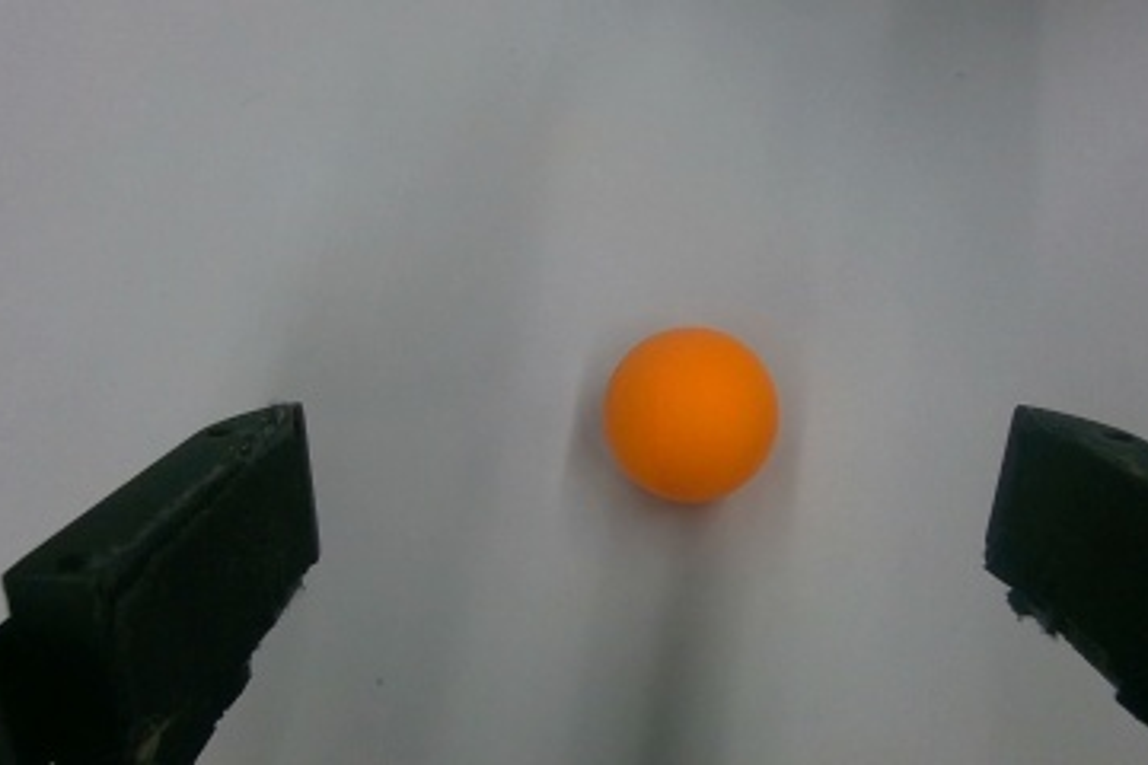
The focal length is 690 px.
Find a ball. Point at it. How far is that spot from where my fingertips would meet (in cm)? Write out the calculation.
Where the fingertips would meet: at (648, 428), depth ≈ 11.4 cm
Ball: at (690, 415), depth ≈ 14.6 cm
Ahead = object depth - fingertip depth = 14.6 - 11.4 = 3.2 cm
Right of the fingertips ≈ 1.1 cm
Down from the fingertips ≈ 0.0 cm
Total distance = √(ahead² + right² + down²) = √(3.2² + 1.1² + 0.0²) = 3.4 cm
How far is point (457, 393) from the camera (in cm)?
19.3
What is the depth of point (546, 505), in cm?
18.2
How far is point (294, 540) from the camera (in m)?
0.080
